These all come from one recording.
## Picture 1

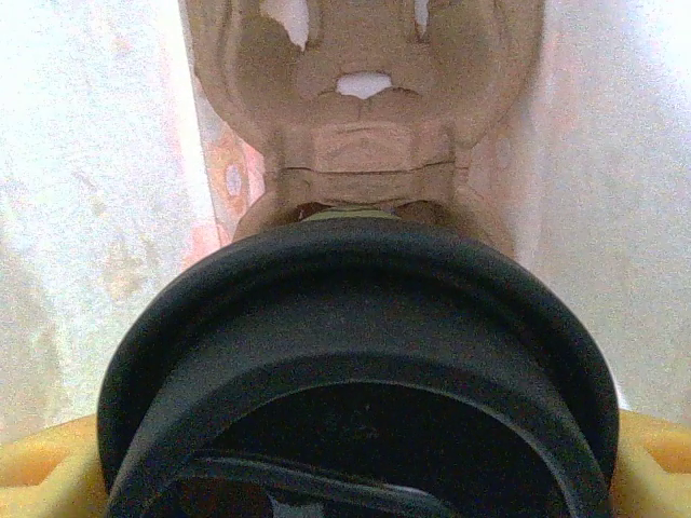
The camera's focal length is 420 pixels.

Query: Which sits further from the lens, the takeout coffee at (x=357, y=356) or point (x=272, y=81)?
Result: Point (x=272, y=81)
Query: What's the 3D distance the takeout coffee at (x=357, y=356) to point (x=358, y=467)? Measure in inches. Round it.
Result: 1 in
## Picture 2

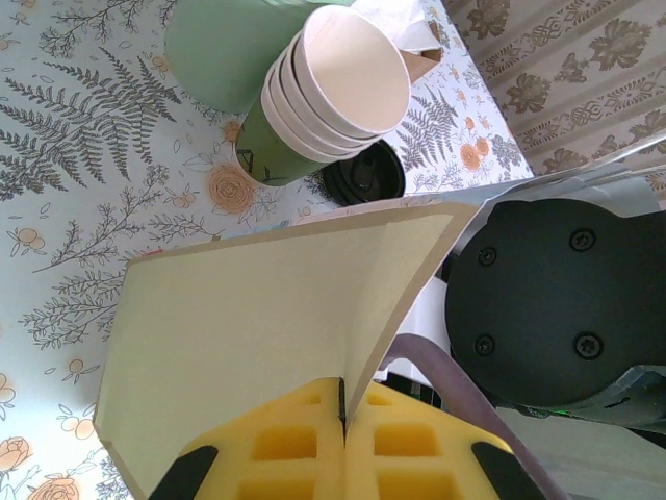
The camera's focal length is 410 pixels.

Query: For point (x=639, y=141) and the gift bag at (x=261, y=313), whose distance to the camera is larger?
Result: Point (x=639, y=141)
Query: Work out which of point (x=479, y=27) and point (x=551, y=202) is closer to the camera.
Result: Point (x=551, y=202)
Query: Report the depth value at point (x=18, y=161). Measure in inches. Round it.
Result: 11 in
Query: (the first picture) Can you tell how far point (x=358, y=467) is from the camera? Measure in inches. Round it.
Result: 3 in
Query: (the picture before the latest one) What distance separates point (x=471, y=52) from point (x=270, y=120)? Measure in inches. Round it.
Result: 3 in
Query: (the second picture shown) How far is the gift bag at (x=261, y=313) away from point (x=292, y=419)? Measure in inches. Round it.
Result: 3 in
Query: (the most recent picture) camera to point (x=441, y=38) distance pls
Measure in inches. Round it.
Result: 24 in
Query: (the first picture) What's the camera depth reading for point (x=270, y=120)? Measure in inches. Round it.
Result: 6 in
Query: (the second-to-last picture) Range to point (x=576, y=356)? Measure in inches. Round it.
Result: 3 in
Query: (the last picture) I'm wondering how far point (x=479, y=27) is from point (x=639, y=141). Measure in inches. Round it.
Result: 12 in
